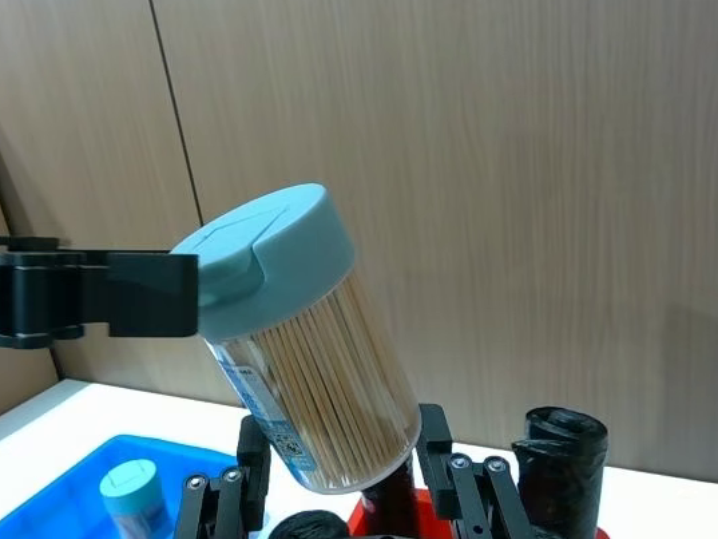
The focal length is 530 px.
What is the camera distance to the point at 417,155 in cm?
50.6

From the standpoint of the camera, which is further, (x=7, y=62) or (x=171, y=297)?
(x=7, y=62)

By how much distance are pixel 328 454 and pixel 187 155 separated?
555 mm

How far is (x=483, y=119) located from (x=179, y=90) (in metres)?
0.348

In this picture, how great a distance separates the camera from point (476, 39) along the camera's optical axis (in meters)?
0.451

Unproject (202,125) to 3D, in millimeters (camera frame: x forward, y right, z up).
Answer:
(597, -181, 167)

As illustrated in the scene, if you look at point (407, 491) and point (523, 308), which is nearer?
point (407, 491)

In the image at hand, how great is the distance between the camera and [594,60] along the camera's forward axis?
42.1 cm

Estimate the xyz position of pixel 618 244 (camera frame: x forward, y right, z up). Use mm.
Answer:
(459, 221, 22)

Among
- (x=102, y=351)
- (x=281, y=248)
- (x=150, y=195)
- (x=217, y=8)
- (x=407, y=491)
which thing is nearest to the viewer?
(x=281, y=248)

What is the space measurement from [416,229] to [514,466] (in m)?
0.259

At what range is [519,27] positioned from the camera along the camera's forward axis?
0.435 m

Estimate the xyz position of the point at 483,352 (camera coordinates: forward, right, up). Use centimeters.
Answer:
(54.6, 12.6, -8.5)

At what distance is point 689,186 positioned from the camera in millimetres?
424

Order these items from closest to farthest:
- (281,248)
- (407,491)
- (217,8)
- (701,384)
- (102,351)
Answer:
(281,248), (407,491), (701,384), (217,8), (102,351)

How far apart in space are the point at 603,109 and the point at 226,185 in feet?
1.302

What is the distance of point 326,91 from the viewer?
52.3 centimetres

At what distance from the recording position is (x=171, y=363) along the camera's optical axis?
75.3cm

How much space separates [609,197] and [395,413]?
38.1 cm

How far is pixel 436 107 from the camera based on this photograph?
1.588 feet

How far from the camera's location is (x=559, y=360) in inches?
20.29

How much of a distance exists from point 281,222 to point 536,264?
0.416 m
